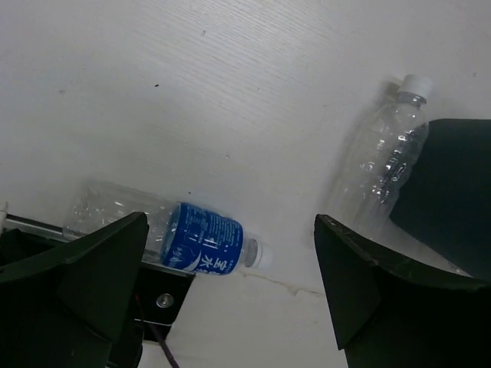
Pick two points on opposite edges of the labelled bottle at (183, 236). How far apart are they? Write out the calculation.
Actual size: about 22.6 cm
Opposite edges: (70, 207), (271, 259)
Size in pixels = sqrt((271 - 70)^2 + (259 - 207)^2) = 208 px
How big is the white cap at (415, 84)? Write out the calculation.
Actual size: about 2.9 cm
Opposite edges: (402, 81), (430, 89)
Size in pixels = sqrt((430 - 402)^2 + (89 - 81)^2) = 29 px
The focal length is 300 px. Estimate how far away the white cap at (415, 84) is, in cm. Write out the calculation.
Depth = focal length * actual size / size in pixels = 300 * 2.9 / 29 = 30.0 cm
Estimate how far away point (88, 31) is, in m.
0.267
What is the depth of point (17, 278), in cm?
6.9
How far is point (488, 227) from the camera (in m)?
0.248
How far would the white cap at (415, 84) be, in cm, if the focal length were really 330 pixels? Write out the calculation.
Depth = focal length * actual size / size in pixels = 330 * 2.9 / 29 = 33.0 cm
